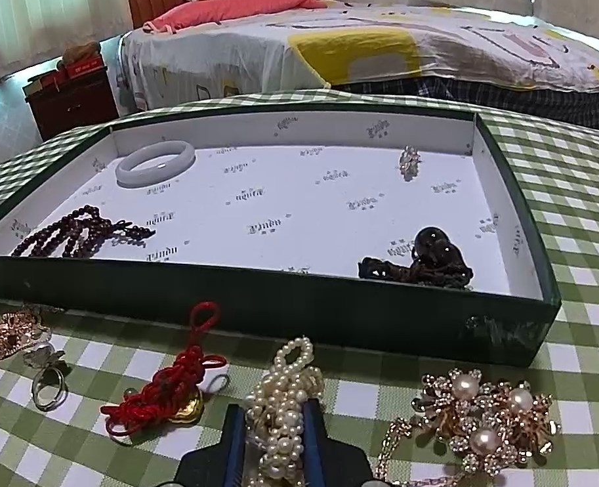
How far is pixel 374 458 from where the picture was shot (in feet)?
0.371

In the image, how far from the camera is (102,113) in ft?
6.359

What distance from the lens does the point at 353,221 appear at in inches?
8.82

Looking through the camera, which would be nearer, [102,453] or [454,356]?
[102,453]

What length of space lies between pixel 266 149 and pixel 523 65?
2.418ft

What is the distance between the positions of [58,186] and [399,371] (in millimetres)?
302

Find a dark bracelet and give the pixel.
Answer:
(422,261)

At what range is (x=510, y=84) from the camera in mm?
712

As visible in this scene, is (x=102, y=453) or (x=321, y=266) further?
(x=321, y=266)

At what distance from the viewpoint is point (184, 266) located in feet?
0.471

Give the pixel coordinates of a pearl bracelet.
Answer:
[281,445]

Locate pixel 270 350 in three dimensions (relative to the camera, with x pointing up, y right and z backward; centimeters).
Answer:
(-4.2, -1.1, -15.5)

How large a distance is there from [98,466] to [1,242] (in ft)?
0.687

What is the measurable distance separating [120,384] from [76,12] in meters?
2.519

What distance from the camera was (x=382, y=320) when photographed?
13.8 centimetres

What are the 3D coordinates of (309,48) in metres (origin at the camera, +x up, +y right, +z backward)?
(0.279, 0.018, -0.525)

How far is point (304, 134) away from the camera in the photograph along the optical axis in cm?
32.1

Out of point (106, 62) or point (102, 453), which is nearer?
point (102, 453)

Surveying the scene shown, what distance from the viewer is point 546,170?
28.2cm
